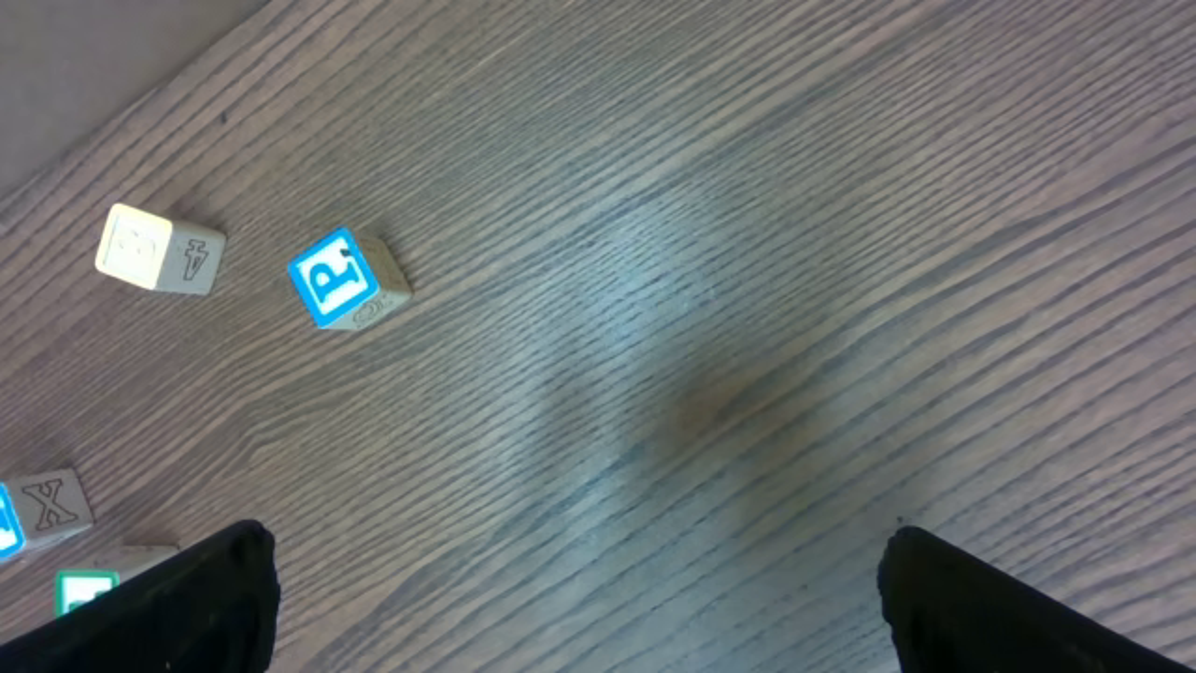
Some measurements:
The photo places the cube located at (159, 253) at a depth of 9.6 in.
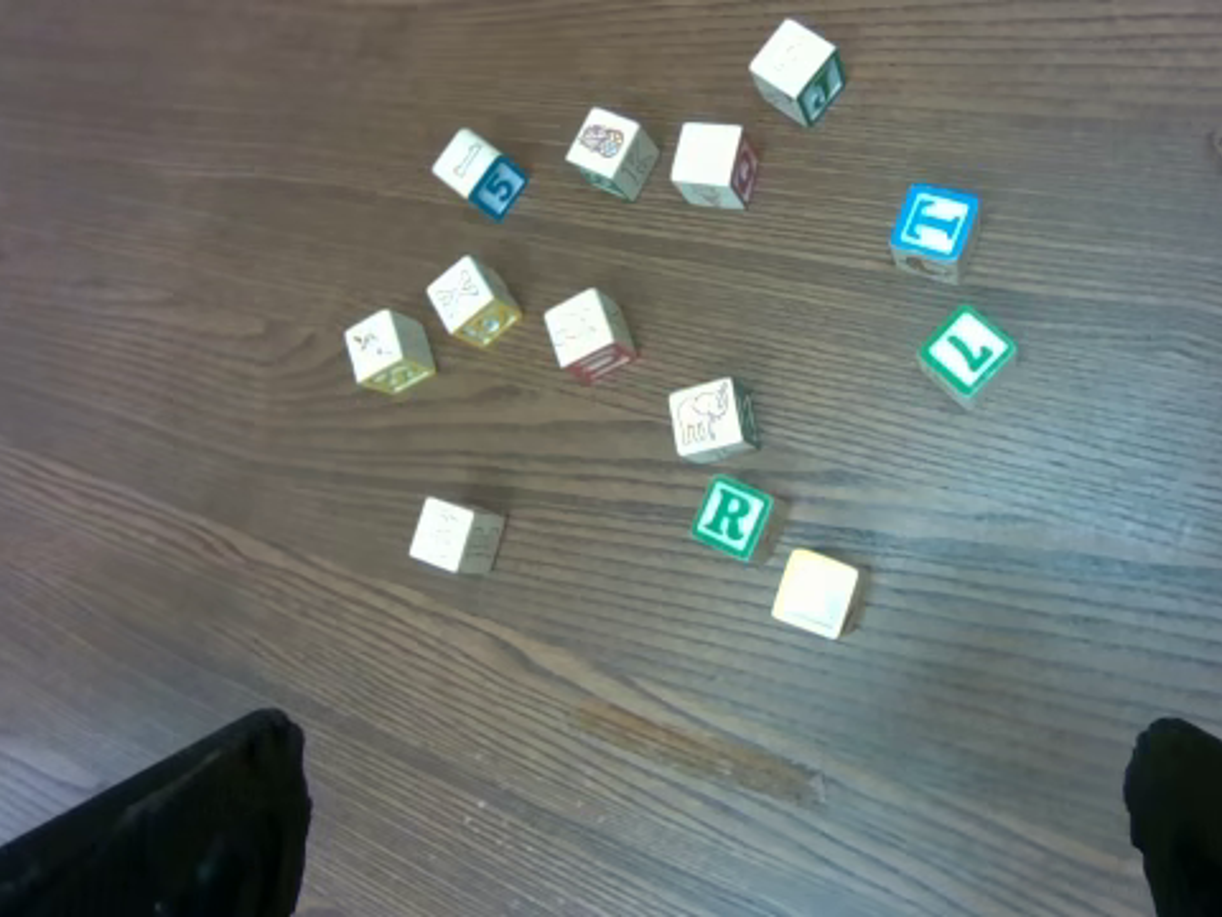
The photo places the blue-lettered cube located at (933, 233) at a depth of 13.7 in.
